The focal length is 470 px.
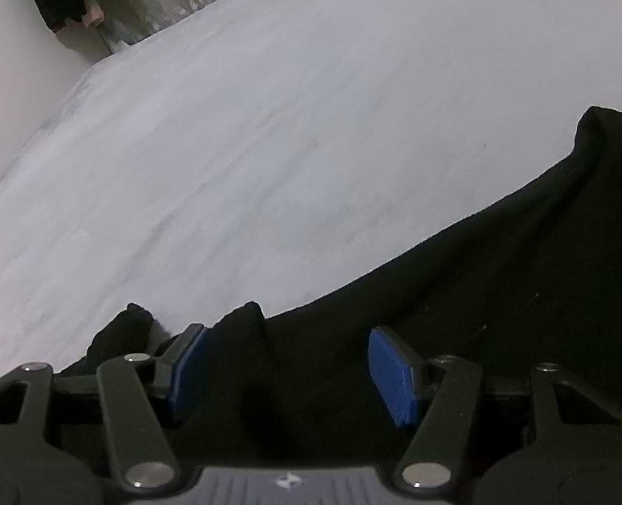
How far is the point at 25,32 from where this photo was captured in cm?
186.9

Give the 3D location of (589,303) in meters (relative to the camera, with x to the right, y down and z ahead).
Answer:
(0.092, 0.018, 0.135)

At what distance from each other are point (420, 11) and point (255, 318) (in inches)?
12.58

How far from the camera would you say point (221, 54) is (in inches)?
24.52

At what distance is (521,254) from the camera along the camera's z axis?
16.2 cm

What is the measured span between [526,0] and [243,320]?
305mm

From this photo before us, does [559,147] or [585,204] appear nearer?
[585,204]

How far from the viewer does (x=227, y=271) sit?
252 millimetres

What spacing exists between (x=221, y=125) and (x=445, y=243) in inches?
11.37

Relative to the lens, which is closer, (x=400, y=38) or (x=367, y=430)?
(x=367, y=430)

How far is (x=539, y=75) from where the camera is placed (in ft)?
0.743

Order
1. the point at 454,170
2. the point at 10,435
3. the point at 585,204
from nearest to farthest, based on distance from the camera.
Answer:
the point at 10,435, the point at 585,204, the point at 454,170

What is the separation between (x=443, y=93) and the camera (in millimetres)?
262

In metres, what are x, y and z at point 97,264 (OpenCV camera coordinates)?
(-0.169, 0.011, 0.347)

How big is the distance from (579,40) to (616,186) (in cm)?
13.2

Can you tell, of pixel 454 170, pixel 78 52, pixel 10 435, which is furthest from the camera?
pixel 78 52

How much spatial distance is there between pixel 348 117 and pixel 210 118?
193 millimetres

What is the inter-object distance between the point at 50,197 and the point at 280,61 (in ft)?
1.244

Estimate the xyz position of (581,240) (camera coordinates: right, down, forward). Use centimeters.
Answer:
(9.8, -0.3, 15.1)

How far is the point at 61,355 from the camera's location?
11.09 inches

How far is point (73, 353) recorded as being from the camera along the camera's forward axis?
276mm

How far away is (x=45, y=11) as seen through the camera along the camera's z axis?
75.87 inches

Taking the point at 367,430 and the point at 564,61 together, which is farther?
the point at 564,61
